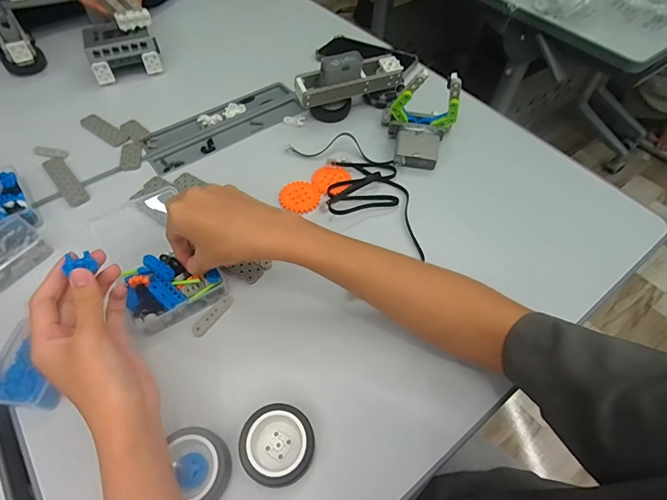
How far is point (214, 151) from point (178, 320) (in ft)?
0.85

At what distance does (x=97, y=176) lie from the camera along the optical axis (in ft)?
1.60

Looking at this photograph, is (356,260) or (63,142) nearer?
(356,260)

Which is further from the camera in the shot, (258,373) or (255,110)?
(255,110)

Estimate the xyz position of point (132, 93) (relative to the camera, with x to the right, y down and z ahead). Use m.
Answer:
(-0.334, -0.260, 0.630)

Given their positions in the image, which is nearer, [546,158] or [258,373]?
[258,373]

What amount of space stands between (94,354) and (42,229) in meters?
0.27

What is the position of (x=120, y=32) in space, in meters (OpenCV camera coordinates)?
(-0.331, -0.338, 0.589)

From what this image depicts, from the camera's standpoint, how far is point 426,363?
371mm

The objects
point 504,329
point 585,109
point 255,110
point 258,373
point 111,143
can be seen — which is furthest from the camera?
point 585,109

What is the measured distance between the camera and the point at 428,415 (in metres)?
0.34

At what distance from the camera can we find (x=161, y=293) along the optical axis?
37.4cm

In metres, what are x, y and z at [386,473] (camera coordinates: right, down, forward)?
(0.044, 0.188, 0.326)

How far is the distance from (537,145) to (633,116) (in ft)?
3.94

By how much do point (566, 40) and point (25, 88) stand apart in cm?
100.1

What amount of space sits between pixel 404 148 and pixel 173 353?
0.37 m

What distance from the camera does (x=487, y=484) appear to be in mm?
404

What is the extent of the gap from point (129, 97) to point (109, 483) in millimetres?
591

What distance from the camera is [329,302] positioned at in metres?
0.40

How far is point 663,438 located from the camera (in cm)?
22.8

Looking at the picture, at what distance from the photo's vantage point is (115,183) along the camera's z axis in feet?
1.59

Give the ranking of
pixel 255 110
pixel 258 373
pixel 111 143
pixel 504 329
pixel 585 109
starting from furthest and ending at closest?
pixel 585 109 > pixel 255 110 > pixel 111 143 > pixel 258 373 > pixel 504 329

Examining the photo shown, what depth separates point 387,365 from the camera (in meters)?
0.37
